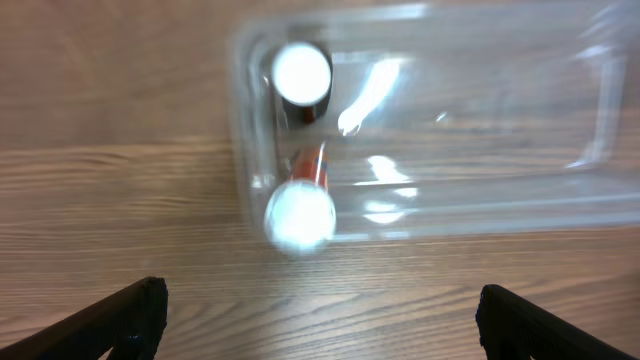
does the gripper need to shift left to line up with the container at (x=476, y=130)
no
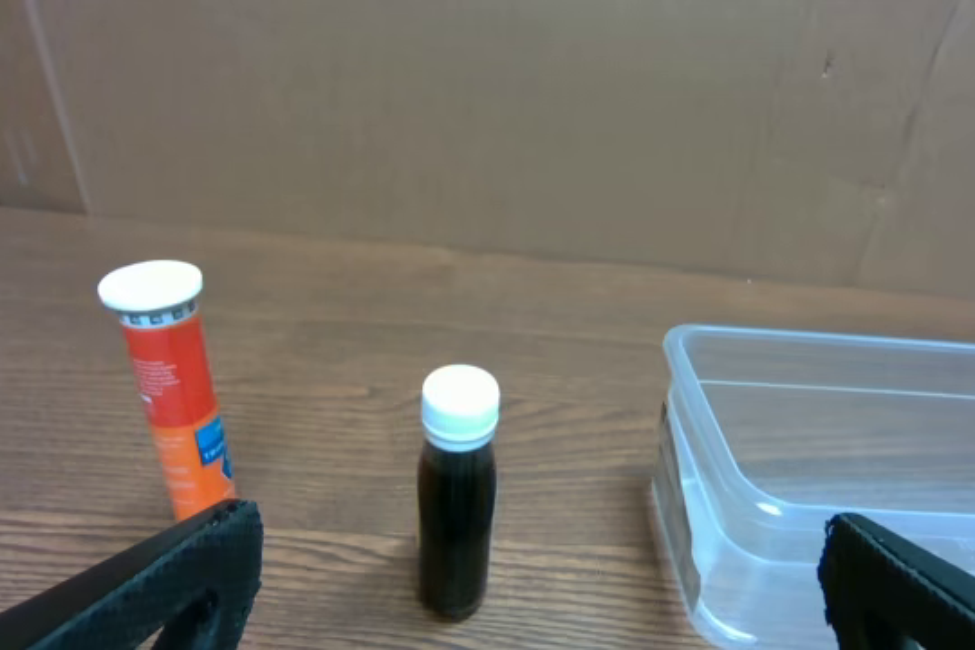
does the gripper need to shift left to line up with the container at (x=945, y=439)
no
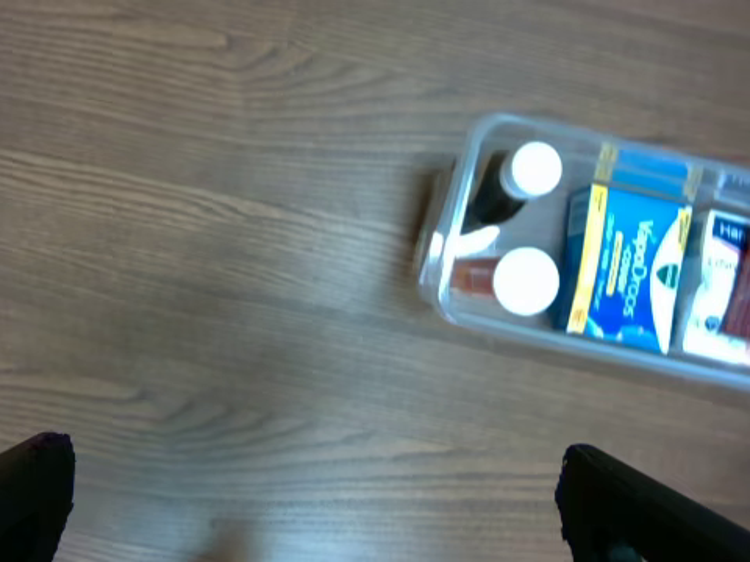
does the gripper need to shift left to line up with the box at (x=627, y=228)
no
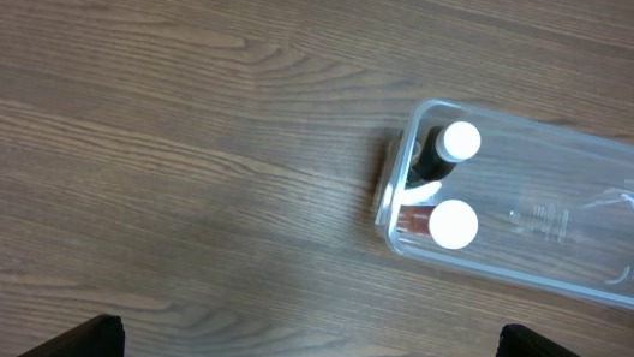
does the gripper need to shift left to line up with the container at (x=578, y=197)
no
